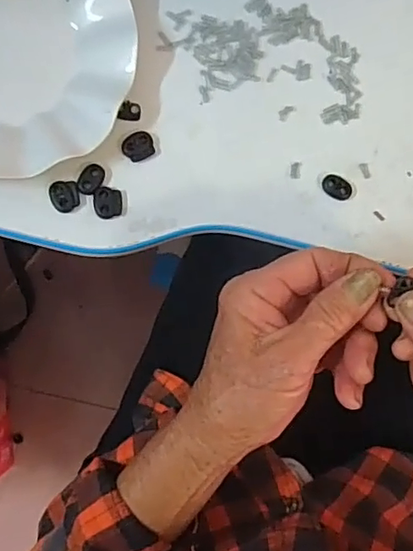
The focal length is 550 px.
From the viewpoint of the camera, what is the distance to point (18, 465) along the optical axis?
1.009m

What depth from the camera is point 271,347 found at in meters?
0.263

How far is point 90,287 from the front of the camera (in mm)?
1069

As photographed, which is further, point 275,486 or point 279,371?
point 275,486

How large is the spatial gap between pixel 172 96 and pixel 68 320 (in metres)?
0.744

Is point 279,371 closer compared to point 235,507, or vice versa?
point 279,371

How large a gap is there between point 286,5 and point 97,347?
0.801 meters

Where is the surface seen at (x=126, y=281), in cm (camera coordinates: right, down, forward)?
(-15.5, 1.3, 107.7)

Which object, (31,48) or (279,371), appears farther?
(31,48)

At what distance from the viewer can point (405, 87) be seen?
39.8cm

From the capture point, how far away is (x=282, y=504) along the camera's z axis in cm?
38.7

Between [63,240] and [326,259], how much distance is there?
18.7cm

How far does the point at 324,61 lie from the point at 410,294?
0.693 ft

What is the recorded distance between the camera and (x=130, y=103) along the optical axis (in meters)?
0.384

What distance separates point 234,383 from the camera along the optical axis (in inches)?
10.44

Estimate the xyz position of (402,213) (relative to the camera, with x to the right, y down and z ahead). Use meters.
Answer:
(0.141, -0.044, 0.390)

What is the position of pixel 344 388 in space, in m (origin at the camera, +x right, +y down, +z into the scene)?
(0.070, 0.058, 0.273)

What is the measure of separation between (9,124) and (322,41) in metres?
0.228

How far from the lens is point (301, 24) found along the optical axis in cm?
39.9

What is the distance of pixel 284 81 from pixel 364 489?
0.306 metres

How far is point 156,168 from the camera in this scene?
0.385 m
